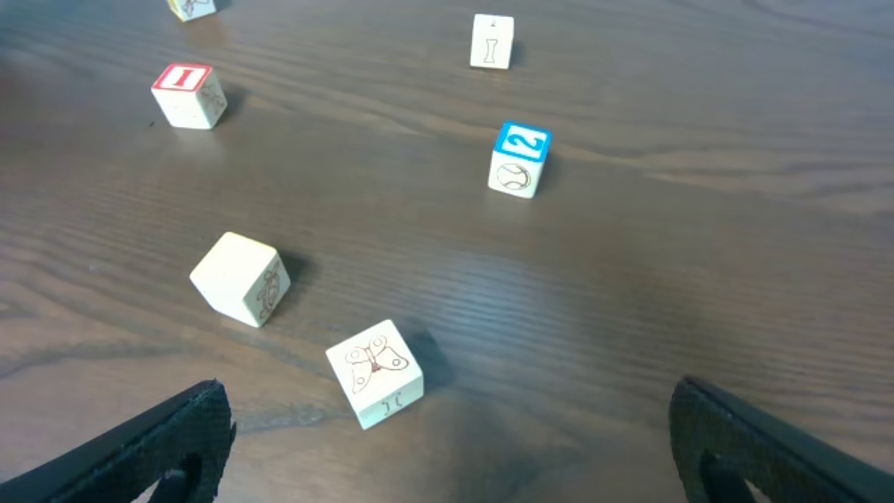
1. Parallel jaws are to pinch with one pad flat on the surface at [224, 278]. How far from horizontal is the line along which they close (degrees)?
87
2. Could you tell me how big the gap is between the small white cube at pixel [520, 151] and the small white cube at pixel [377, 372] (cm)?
11.4
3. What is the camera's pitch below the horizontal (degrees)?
54
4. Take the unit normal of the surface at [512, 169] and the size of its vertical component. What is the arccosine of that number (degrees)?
88
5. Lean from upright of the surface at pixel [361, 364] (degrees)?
84
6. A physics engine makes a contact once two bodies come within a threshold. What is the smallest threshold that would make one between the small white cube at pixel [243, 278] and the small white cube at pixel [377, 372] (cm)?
4.5
